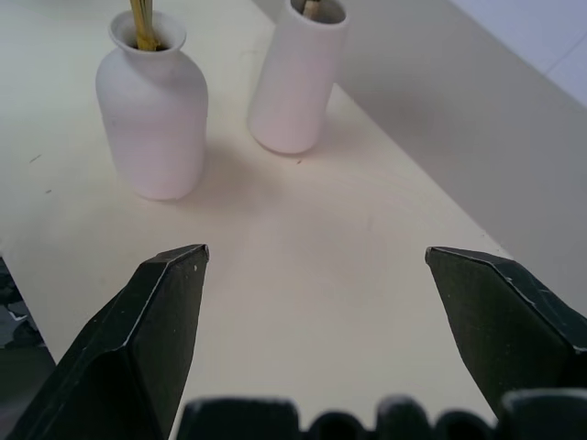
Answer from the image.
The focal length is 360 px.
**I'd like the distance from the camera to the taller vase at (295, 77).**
0.338 metres

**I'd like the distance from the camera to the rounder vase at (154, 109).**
0.245 metres

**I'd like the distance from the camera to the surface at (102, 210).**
0.312 metres

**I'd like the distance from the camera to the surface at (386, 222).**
0.393 metres

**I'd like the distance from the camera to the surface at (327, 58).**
0.315 metres

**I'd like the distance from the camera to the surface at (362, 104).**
0.487 metres

